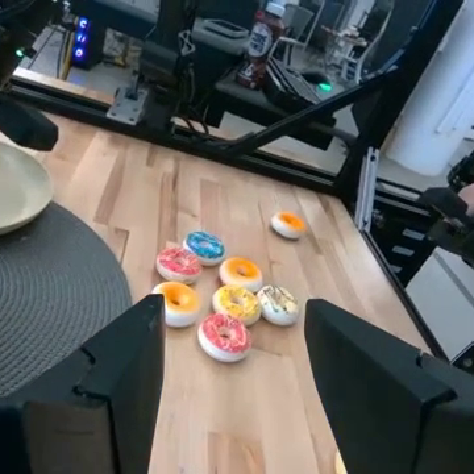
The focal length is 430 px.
**Question:** Before I pick it up, is the tiny donut at pixel <223, 333> wider than 20 mm?
**Answer:** Yes.

**Question:** Which of the tiny donut at pixel <223, 333> and the pink-frosted donut at pixel <177, 262> is at the greater distance from the camera?
**Answer:** pink-frosted donut

